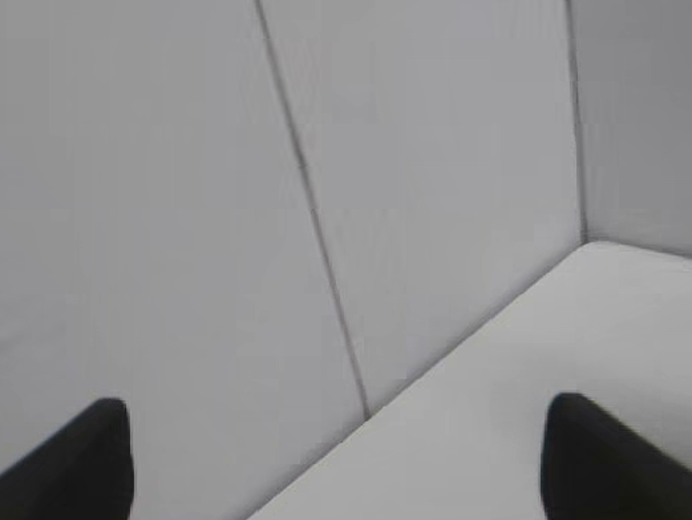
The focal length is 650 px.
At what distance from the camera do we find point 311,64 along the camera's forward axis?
1.537ft

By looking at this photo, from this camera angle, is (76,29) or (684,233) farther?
(684,233)

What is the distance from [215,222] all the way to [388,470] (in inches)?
10.02

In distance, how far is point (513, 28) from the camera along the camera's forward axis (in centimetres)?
60.9

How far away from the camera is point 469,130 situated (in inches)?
23.76

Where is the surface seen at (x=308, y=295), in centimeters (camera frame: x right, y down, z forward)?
(-3.0, 2.9, 52.4)

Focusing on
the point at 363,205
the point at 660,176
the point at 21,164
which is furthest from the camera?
the point at 660,176

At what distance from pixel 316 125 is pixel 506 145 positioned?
0.793 feet

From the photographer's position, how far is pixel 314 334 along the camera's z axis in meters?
0.539

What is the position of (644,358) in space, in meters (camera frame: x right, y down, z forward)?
(0.266, 0.088, 0.600)

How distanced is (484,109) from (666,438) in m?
0.314

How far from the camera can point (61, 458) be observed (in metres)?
0.087

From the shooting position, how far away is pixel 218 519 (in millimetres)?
518

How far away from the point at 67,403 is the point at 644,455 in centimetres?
39.0

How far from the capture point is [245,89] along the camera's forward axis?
0.436m

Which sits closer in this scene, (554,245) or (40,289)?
(40,289)

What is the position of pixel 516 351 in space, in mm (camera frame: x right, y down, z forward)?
(165, 89, 646)

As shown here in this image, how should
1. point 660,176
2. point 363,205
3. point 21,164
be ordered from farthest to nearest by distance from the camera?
1. point 660,176
2. point 363,205
3. point 21,164

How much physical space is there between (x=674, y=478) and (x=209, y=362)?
0.417 m

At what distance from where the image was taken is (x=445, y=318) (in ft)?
2.129

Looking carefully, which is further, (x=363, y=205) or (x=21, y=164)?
(x=363, y=205)

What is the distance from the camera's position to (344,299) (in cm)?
55.0

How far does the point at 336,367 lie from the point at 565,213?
34.4cm
